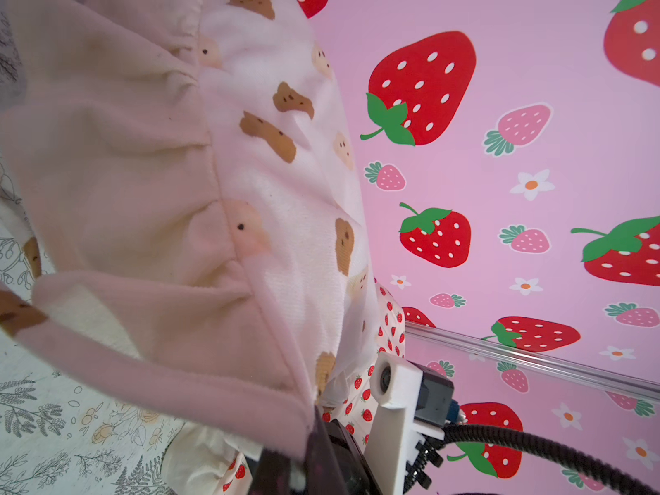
[request] How far is pixel x=129, y=430 located from pixel x=458, y=73, in mm? Leave out the unit.
[reply] 654
[request] From where the camera sits, does pixel x=592, y=172 lie nearer than pixel x=129, y=430? (Y/N)
[reply] N
[request] Work out how far pixel x=589, y=323 is from the camera's viewpoint. (Unit: mm) Leave out the unit.
[reply] 726
[request] Does pixel x=577, y=143 or pixel x=458, y=277 sit farther from the camera?
[reply] pixel x=458, y=277
[request] How far apart, point to point, are pixel x=577, y=143 and pixel x=400, y=169, in mm? Leave out the unit.
[reply] 281
[request] how far apart pixel x=589, y=323 and pixel x=458, y=277
(Unit: mm) Leave out the unit.
[reply] 294
[request] Less than 1000 mm between the lens and pixel x=458, y=73? (Y/N)
[reply] Y
